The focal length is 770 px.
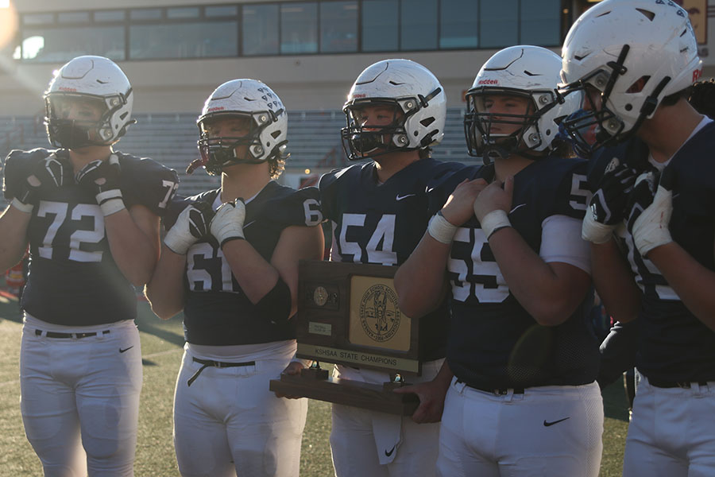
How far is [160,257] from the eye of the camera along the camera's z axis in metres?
2.90

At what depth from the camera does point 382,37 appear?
2014 cm

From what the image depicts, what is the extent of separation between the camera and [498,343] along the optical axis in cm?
212

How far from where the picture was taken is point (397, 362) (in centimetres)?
244

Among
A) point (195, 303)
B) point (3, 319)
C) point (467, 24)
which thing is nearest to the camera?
point (195, 303)

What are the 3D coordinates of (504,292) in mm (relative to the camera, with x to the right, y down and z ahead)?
(407, 148, 2125)

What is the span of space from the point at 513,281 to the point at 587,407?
42cm

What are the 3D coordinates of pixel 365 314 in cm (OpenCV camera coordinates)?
(3, 25, 252)

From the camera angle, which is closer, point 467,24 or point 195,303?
point 195,303

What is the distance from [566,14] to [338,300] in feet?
59.0

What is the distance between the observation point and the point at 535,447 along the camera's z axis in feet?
6.64

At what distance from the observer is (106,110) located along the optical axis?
3.02m

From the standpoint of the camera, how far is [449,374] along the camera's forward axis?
236 cm

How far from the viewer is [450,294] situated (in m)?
2.39

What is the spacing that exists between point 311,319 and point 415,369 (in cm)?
43

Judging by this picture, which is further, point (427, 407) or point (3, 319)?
point (3, 319)

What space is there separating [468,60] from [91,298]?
1767cm

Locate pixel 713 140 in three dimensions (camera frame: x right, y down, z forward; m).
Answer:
(0.84, -0.23, 1.81)

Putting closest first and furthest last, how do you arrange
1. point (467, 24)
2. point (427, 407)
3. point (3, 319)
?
point (427, 407), point (3, 319), point (467, 24)

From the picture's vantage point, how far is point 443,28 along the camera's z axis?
64.7 ft

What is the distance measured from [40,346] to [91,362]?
22cm

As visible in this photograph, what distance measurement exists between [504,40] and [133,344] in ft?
58.4

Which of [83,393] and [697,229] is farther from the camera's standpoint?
[83,393]
